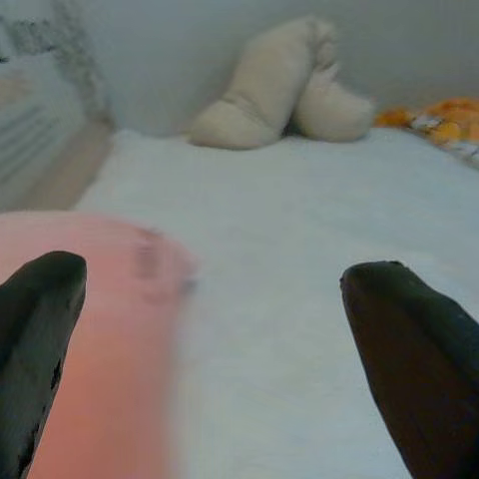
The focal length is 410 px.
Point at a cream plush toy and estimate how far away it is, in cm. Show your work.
Pixel: (284, 75)
Edge pixels: (274, 28), (282, 131)
Span in the image = √((282 - 274)² + (131 - 28)²) = 103 px
Real span ≈ 24.7 cm
Depth = focal length × real span / span in the image = 410 × 24.7 / 103 = 98.3 cm
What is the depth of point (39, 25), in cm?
76.3
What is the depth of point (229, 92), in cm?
102.9
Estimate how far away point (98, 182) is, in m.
0.81
